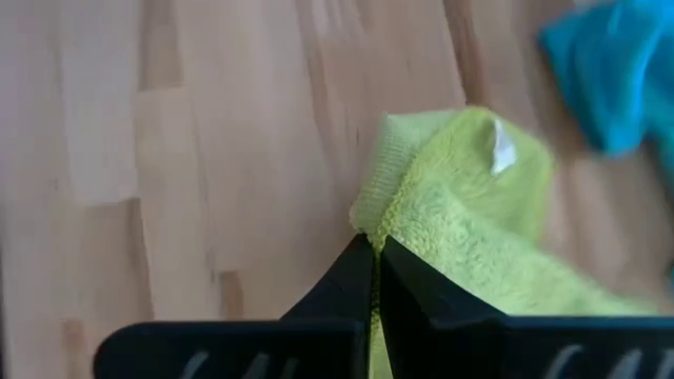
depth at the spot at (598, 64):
7.9 in.
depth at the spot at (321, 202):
8.4 in.
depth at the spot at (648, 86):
7.7 in.
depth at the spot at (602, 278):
8.1 in.
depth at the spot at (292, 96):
8.6 in.
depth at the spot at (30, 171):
8.5 in.
